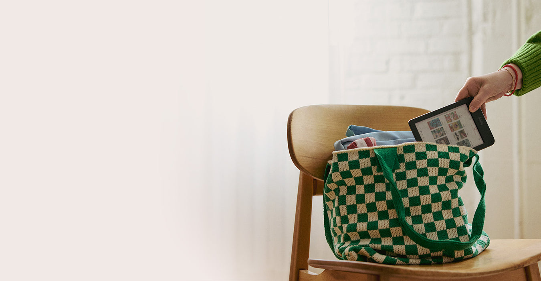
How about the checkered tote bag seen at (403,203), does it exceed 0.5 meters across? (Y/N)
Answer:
N
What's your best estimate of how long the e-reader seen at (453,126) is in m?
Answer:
0.18 meters
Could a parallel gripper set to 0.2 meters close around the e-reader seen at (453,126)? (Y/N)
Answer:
Y
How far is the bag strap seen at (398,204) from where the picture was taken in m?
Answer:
1.13 meters
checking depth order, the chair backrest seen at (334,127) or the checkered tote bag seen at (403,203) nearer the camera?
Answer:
the checkered tote bag
